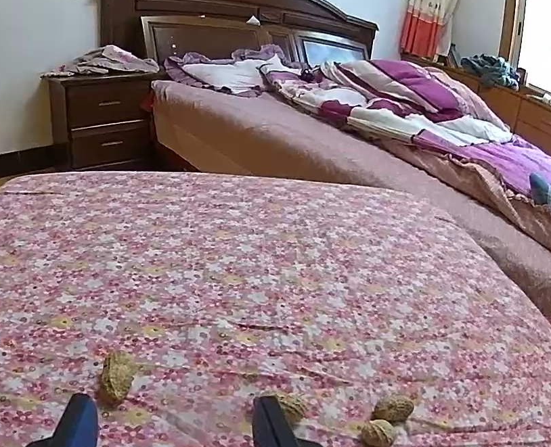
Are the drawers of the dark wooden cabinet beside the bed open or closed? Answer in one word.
Closed
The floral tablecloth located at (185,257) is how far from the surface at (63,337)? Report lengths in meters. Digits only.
0.126
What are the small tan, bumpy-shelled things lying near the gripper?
Peanuts in their shells
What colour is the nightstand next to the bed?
Dark brown
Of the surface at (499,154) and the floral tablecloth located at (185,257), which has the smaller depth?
floral tablecloth located at (185,257)
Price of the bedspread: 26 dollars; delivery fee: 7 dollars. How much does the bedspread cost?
26 dollars
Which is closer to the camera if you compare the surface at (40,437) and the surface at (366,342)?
surface at (40,437)
